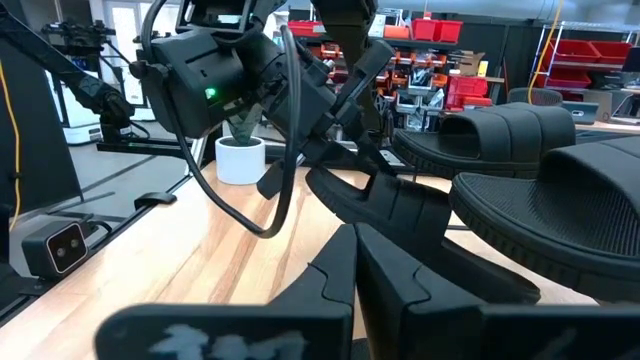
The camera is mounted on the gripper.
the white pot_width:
9 cm
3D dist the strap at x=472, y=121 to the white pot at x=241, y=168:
44 cm
